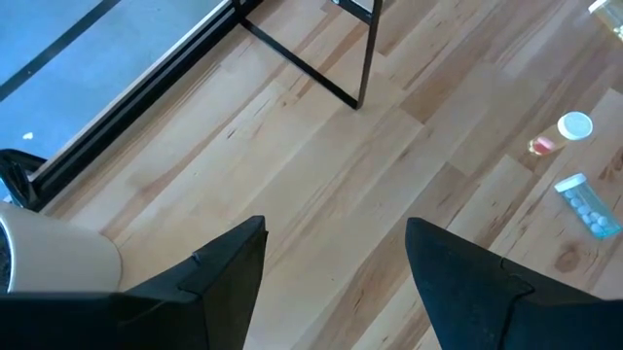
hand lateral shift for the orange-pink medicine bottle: right: 229 mm
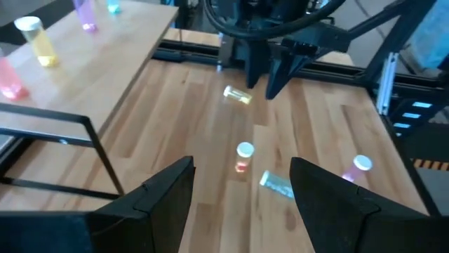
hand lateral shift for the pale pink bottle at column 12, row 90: left: 273 mm
